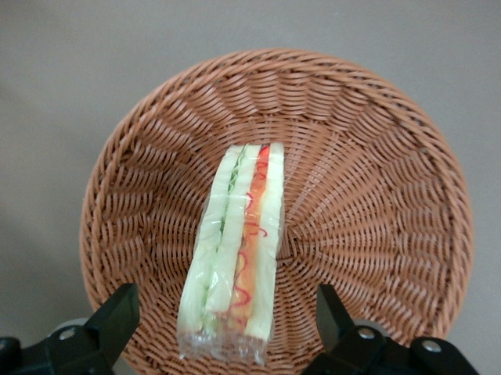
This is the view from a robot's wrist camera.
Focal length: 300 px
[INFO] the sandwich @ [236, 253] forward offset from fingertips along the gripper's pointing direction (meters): 0.013
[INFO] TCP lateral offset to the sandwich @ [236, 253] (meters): right by 0.003
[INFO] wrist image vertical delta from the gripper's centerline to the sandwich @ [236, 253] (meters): up by 0.015
